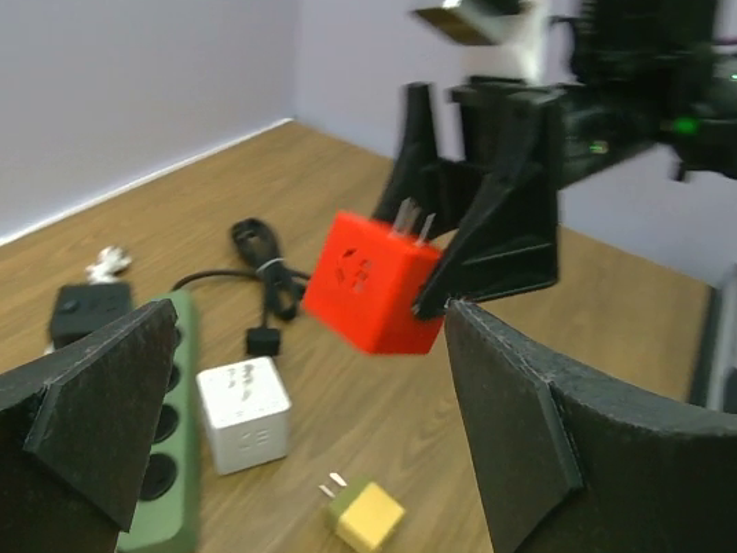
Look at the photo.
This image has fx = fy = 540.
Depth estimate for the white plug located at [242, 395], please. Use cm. It's about 41.3 cm away.
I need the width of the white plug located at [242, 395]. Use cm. Around 6.5 cm, I'd say.
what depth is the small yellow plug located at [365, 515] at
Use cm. Roughly 38.1 cm from the viewpoint.
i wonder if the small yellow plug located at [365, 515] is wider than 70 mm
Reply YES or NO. NO
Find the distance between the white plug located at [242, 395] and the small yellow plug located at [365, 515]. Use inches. That's roughly 4.9 in.
